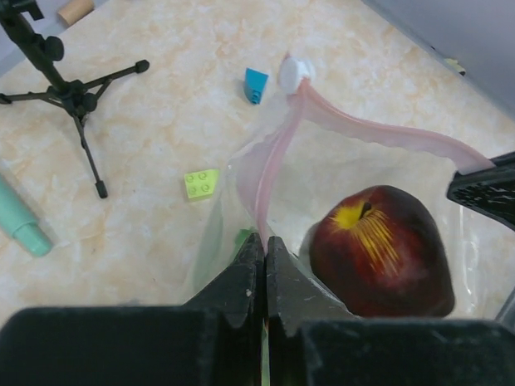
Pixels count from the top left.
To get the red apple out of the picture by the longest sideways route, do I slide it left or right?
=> left
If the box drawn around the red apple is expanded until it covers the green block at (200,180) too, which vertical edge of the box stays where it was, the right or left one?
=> right
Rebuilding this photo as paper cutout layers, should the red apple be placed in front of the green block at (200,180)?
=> yes
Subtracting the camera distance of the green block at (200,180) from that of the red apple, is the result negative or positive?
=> negative
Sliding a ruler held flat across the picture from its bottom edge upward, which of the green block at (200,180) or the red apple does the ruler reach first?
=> the red apple
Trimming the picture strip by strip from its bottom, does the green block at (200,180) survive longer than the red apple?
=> yes
